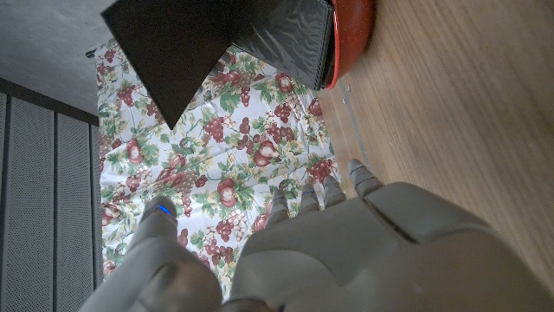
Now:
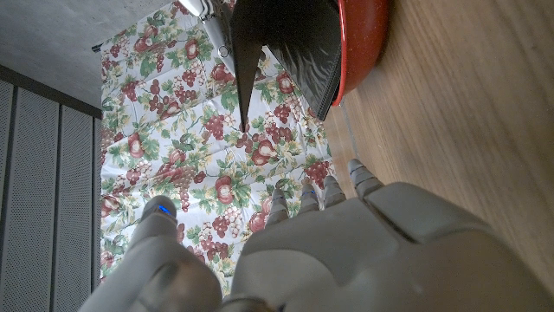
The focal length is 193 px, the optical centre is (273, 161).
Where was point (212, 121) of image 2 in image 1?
[212, 124]
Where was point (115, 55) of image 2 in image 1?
[110, 61]
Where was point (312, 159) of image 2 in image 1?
[314, 157]
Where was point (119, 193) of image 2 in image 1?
[119, 201]
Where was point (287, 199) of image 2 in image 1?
[290, 200]
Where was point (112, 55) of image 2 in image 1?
[106, 61]
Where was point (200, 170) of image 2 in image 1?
[201, 174]
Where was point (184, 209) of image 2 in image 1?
[187, 214]
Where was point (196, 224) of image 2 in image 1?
[199, 229]
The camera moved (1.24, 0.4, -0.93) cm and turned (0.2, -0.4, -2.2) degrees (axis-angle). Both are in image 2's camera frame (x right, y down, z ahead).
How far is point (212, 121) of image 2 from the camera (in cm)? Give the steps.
Match in image 1: (212, 124)
Lens distortion: small
Corrected for the turn = (212, 124) rotated by (-0.2, 0.4, 2.2) degrees = (215, 122)
Shift in x = 215 - 212 = 3 px, too small to triangulate
Depth by eye ≈ 74.5 cm
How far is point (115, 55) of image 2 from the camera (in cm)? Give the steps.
Match in image 1: (110, 61)
Lens distortion: small, but non-square pixels can throw off triangulation
Depth by eye ≈ 87.7 cm
